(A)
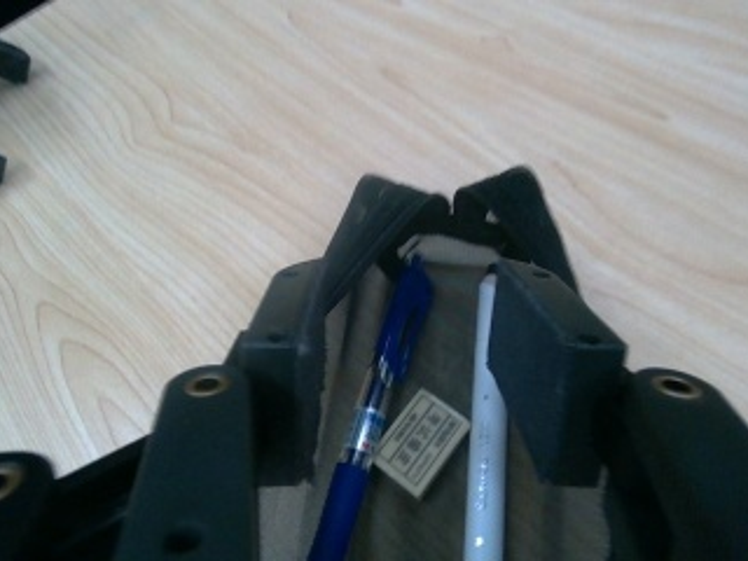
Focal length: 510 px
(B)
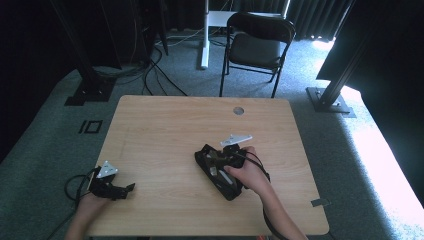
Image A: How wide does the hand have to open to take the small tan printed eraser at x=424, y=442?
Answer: approximately 2.3 centimetres
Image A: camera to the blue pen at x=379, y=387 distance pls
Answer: approximately 19.1 centimetres
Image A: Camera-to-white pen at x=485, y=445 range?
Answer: approximately 17.8 centimetres
